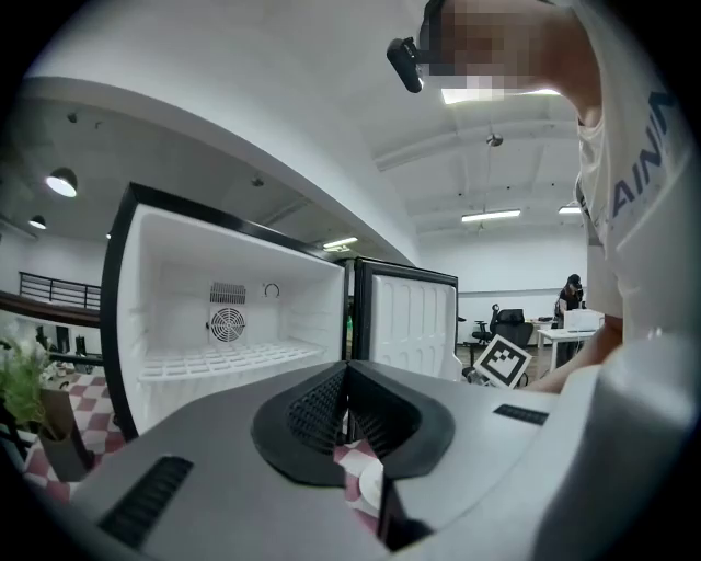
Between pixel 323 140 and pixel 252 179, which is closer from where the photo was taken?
pixel 323 140

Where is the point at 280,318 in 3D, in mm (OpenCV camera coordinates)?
(-197, 108, 466)

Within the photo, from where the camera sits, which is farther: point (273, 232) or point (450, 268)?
point (450, 268)

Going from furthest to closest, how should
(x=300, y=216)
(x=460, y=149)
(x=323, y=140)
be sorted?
1. (x=300, y=216)
2. (x=460, y=149)
3. (x=323, y=140)

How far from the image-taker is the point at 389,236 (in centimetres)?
258.6

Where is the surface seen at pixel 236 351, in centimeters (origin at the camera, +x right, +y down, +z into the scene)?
(-23.8, 14.8, 30.1)

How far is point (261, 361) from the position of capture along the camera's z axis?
0.26 meters

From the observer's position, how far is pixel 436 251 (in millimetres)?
4009

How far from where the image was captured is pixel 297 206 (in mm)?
2949

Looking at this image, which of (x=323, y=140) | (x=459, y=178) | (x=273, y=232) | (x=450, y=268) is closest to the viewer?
(x=273, y=232)

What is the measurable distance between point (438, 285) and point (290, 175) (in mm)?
1290

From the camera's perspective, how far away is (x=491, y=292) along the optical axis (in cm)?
323.6

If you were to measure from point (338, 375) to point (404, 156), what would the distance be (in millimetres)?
3067

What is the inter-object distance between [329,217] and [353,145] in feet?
5.58

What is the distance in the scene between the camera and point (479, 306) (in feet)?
10.99

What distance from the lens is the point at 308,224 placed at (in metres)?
3.68

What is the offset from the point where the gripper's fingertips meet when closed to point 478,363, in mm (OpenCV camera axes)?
(175, 61, 73)

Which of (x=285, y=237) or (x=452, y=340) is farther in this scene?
(x=452, y=340)

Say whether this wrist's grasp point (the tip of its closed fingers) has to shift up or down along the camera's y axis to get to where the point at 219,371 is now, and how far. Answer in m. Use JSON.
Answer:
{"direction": "down", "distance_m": 0.079}

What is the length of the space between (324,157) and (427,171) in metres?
2.02

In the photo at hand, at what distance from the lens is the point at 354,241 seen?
431.3 centimetres

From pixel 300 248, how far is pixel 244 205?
333.7cm

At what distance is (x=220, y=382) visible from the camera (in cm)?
29.0

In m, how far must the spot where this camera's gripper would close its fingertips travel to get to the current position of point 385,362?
0.30

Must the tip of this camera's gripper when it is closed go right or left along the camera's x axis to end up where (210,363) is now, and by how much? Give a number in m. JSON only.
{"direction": "left", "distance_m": 0.233}

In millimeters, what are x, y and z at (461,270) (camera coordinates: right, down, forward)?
(2836, -298, 3638)

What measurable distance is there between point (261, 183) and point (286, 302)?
2.61 meters
